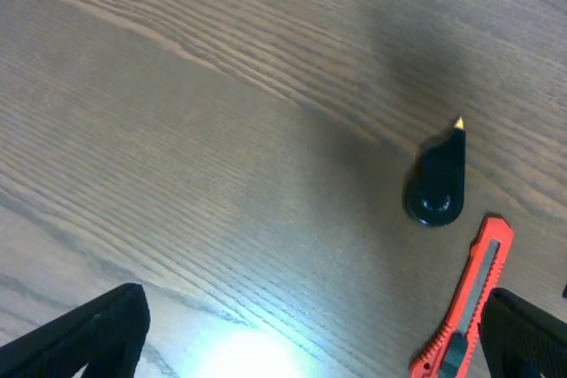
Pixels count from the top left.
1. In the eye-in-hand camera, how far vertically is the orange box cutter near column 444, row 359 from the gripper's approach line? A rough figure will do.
down by 7 inches
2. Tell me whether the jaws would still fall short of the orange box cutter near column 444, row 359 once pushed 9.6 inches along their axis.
nope
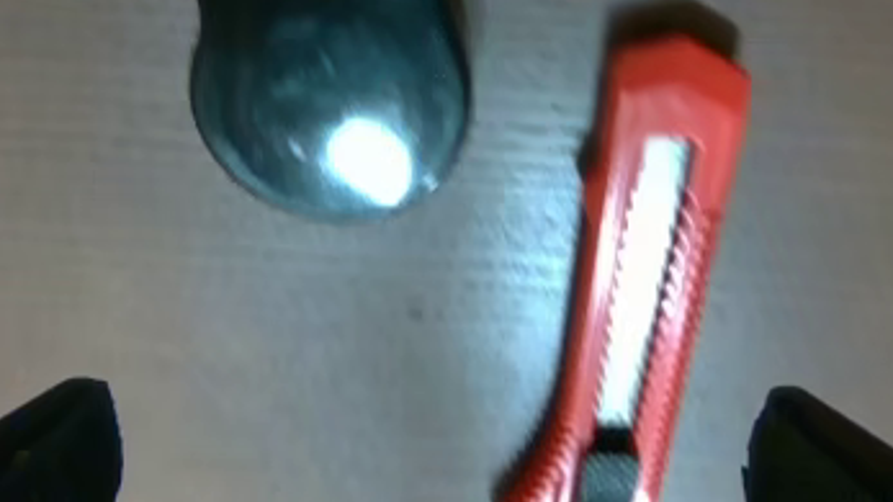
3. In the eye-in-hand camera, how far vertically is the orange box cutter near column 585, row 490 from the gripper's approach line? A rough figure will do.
down by 3 inches
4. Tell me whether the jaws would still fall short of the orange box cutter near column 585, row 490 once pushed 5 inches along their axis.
nope
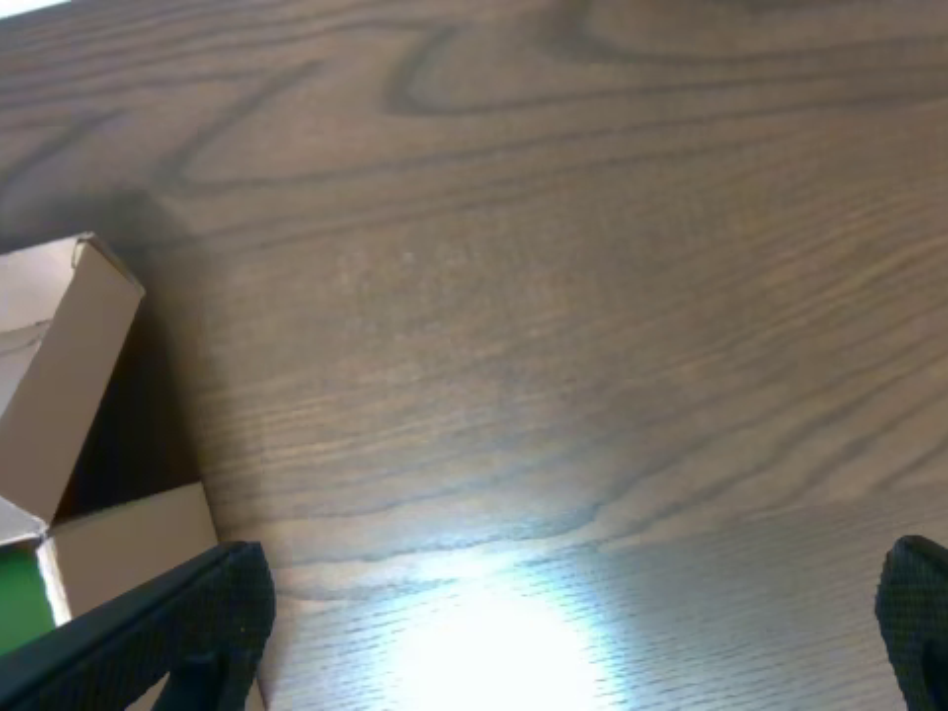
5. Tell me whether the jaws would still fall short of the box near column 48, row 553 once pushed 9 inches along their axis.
nope
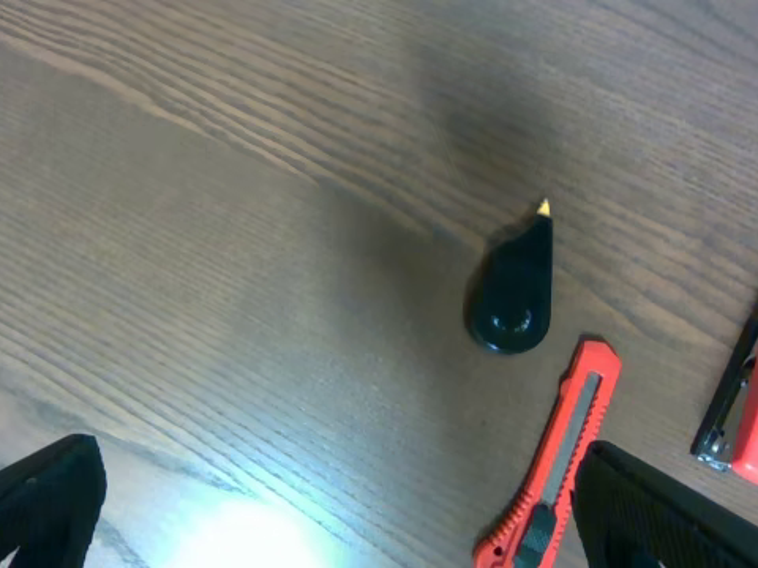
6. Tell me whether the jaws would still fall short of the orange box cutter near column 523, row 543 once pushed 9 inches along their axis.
nope
